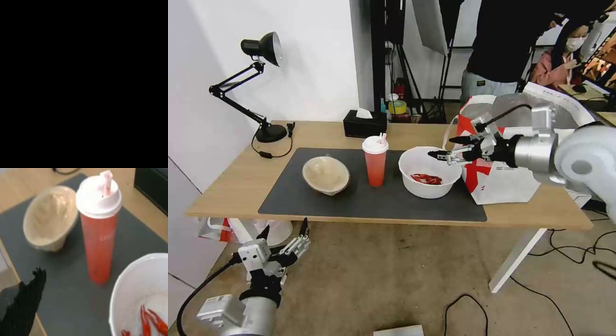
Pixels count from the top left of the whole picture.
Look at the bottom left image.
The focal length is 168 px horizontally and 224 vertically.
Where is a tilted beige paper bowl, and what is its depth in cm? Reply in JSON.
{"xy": [49, 218], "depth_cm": 53.8}
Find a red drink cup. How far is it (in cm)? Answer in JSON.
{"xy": [99, 225], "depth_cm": 31.9}
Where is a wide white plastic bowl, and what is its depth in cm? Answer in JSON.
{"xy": [156, 272], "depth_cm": 38.5}
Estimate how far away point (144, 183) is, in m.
0.630
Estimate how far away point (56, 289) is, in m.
0.444
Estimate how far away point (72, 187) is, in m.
0.679
